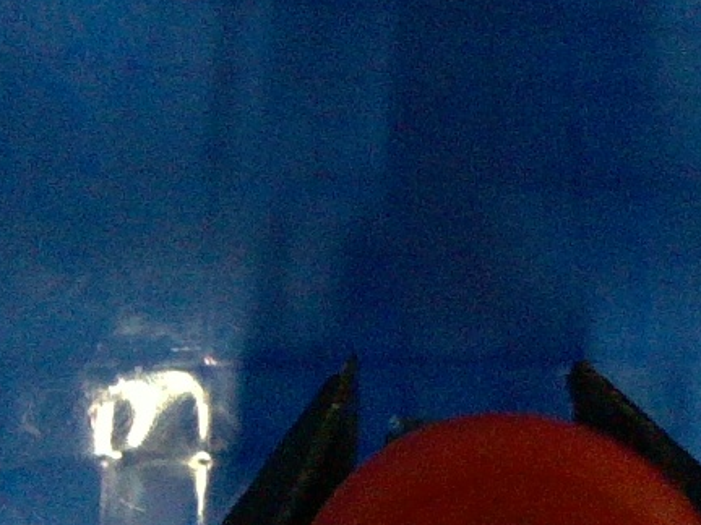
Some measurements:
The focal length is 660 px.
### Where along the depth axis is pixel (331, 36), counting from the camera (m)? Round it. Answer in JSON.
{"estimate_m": 0.20}

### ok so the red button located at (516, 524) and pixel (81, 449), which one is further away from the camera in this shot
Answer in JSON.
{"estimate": "pixel (81, 449)"}

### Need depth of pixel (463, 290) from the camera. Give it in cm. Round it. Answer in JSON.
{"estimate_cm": 18}

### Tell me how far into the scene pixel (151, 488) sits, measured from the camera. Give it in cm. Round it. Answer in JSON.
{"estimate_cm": 18}

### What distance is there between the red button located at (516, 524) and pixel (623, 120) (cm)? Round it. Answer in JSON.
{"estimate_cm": 17}

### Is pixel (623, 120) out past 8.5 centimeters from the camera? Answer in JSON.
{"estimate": true}

